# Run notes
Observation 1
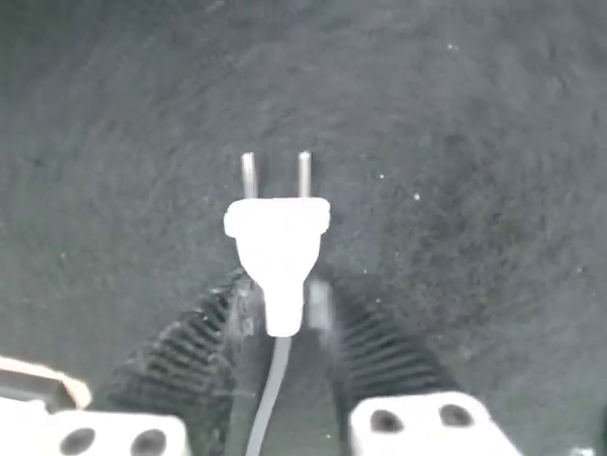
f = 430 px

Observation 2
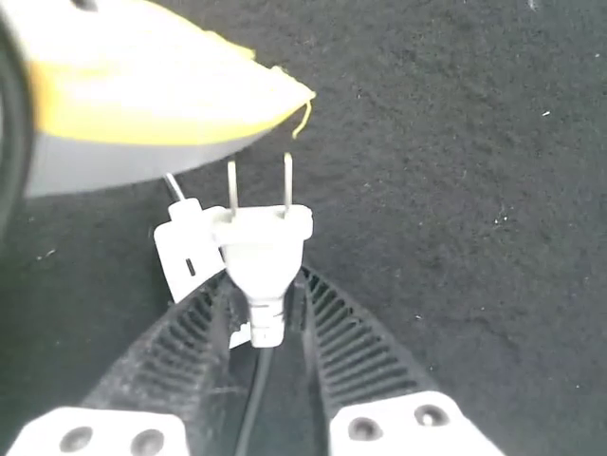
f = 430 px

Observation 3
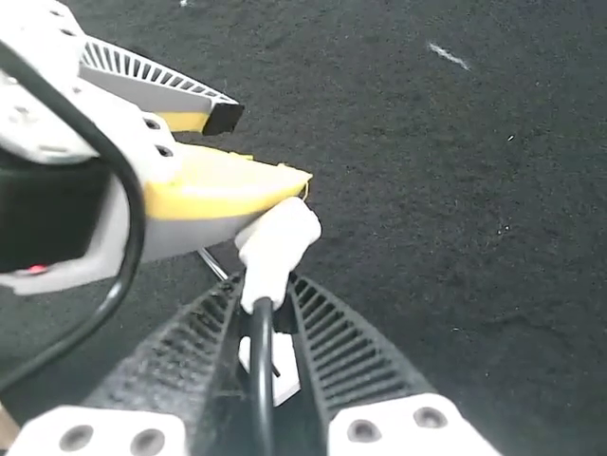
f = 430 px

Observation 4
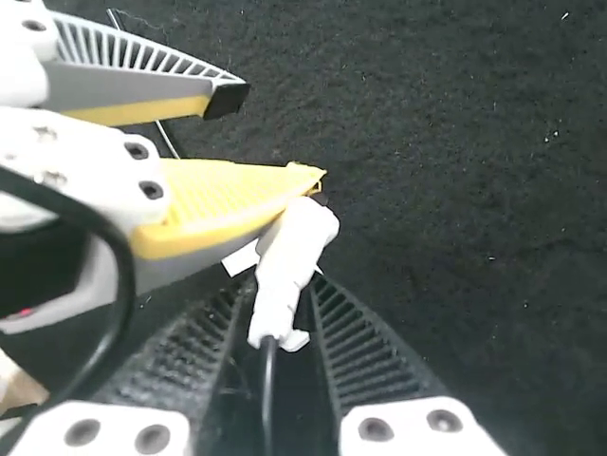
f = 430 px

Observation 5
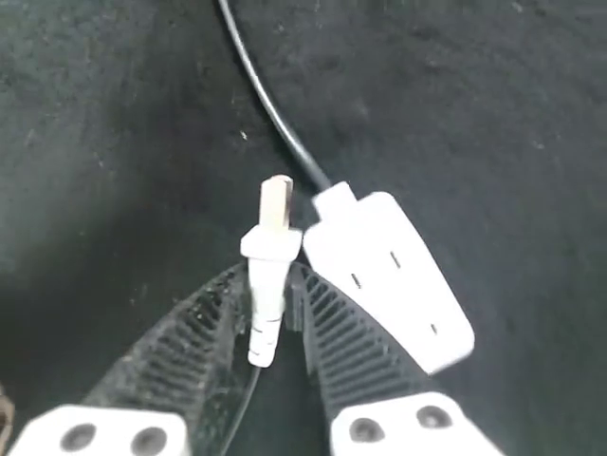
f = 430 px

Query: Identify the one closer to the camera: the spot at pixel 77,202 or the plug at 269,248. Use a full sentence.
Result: Checking the spot at pixel 77,202 against the plug at 269,248, the one with less depth is the plug at 269,248.
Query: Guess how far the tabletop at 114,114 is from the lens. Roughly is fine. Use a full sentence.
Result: The camera is separated from the tabletop at 114,114 by 134 mm.
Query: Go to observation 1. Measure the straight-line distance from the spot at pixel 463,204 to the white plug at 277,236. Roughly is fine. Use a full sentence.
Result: The real-world distance between the spot at pixel 463,204 and the white plug at 277,236 is approximately 52 mm.
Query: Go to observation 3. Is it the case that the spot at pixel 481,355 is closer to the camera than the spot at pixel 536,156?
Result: Yes.
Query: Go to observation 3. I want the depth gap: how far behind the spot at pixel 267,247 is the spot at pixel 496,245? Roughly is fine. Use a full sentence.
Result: The depth of the spot at pixel 496,245 exceeds that of the spot at pixel 267,247 by 107 mm.
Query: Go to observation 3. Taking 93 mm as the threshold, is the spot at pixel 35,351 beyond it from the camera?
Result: Yes.
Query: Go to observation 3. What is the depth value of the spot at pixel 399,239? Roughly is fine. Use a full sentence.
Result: The image puts the spot at pixel 399,239 at a depth of 228 mm.
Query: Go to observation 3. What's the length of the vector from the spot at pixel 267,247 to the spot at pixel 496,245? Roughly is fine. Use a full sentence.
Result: As the crow flies, the spot at pixel 267,247 to the spot at pixel 496,245 is 155 mm.
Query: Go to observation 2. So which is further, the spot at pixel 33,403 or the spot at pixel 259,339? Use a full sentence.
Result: Of the spot at pixel 33,403 and the spot at pixel 259,339, the more distant from the viewpoint is the spot at pixel 33,403.
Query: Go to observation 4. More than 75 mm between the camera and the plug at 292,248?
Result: Yes.
